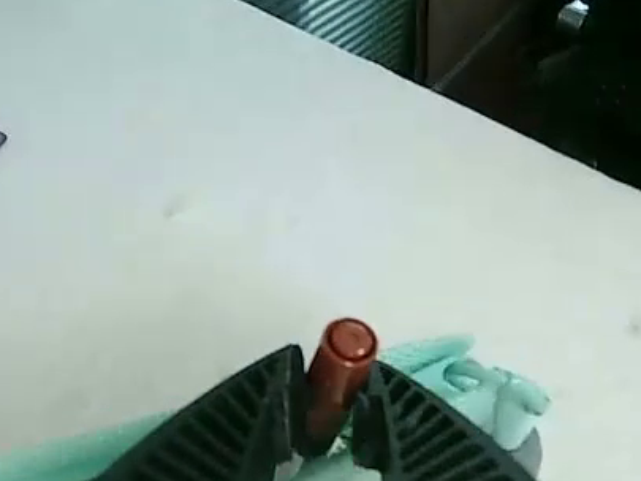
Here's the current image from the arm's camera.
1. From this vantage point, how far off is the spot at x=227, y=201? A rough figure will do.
The depth is 44 centimeters.
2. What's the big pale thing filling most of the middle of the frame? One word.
Table
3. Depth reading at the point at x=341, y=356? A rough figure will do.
Close to 13 centimeters.
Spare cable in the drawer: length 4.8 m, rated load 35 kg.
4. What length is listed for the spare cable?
4.8 m
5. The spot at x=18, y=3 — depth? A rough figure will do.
The spot at x=18, y=3 sits about 57 centimeters away.
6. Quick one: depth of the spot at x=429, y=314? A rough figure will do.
Depth: 40 centimeters.
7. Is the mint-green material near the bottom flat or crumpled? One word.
Crumpled
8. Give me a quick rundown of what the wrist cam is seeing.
A black two-fingered gripper is at the bottom of the frame with a reddish-brown cylindrical object between its fingers. Behind it is some crumpled mint-green material on a large, pale, mostly bare surface. The area past the surface's far edge is dark, with a ribbed panel near the top.
